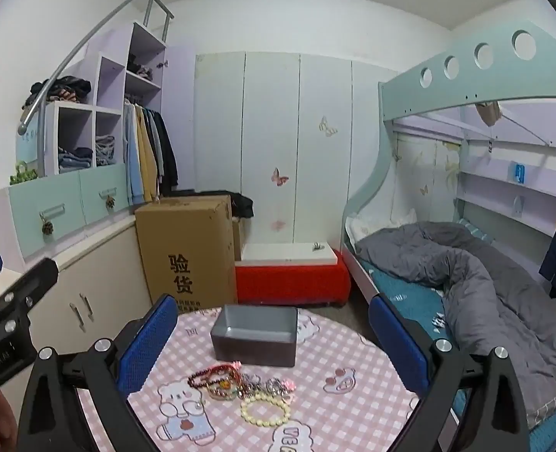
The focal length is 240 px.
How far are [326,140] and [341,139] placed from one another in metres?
0.112

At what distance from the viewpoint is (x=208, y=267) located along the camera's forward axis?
1.105 metres

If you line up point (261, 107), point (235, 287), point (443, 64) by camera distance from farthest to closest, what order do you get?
1. point (261, 107)
2. point (235, 287)
3. point (443, 64)

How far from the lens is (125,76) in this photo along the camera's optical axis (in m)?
0.930

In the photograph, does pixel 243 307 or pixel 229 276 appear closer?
pixel 243 307

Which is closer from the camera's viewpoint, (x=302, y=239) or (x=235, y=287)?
(x=235, y=287)

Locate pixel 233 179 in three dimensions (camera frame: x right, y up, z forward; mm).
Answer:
(-321, 339, 1686)

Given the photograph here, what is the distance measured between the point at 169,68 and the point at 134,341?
1882 millimetres

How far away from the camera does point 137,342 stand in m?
0.068

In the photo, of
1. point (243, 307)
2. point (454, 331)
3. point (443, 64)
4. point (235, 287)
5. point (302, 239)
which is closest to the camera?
point (243, 307)

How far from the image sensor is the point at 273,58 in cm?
143.5

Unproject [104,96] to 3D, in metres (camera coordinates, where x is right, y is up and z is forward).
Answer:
(-0.968, 0.734, 0.924)

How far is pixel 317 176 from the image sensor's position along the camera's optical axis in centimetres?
170.1

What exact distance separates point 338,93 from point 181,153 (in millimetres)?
1215

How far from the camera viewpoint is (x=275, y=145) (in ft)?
5.353

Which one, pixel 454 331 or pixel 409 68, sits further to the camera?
pixel 409 68

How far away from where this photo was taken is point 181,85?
1.388m

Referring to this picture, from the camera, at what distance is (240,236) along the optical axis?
147.5 centimetres

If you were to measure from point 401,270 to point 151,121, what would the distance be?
1.708 m

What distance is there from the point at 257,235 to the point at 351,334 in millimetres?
1413

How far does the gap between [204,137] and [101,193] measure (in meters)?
0.902

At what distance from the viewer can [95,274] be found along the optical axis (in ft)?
2.392

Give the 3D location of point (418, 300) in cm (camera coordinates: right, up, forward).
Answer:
(68.1, -35.5, 96.5)
